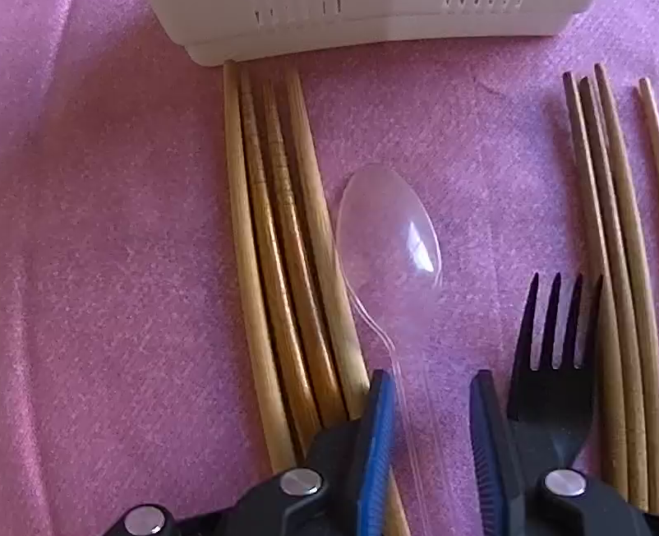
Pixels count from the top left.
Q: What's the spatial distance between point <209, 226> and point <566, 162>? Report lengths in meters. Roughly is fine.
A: 0.11
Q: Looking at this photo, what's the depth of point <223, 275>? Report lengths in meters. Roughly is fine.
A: 0.14
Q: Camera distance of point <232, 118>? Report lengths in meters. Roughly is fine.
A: 0.15
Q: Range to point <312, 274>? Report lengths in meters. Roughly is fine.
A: 0.14
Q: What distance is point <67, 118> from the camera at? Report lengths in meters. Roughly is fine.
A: 0.16
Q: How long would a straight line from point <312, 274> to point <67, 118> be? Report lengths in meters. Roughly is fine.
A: 0.11
